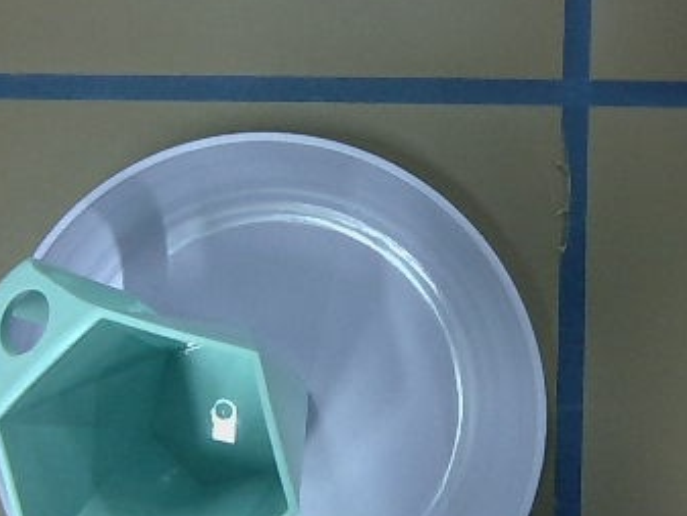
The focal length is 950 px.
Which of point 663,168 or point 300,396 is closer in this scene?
point 300,396

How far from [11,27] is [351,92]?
0.441 ft

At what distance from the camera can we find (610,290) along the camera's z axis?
1.153ft

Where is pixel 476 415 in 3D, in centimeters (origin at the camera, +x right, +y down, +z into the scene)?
(4.9, 5.8, 34.5)

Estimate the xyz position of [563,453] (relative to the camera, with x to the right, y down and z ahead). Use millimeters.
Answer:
(83, 74, 351)

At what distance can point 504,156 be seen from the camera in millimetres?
355

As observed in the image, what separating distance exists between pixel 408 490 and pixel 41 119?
200mm

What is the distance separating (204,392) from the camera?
358 millimetres

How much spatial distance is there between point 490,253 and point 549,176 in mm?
48

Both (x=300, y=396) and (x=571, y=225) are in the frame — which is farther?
(x=571, y=225)

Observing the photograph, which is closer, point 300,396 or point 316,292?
point 300,396

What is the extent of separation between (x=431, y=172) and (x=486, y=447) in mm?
105

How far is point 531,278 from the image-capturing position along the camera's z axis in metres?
0.354

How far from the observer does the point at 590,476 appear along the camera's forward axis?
0.351 meters

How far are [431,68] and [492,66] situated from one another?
0.075 feet

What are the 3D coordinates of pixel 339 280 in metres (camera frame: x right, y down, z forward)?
(-0.001, 0.008, 0.354)

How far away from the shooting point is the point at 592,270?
13.86 inches

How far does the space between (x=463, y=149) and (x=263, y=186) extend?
3.00 inches

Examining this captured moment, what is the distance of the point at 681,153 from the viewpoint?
0.350 m

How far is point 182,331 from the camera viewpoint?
25.7 cm

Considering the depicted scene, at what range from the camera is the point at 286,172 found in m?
0.345
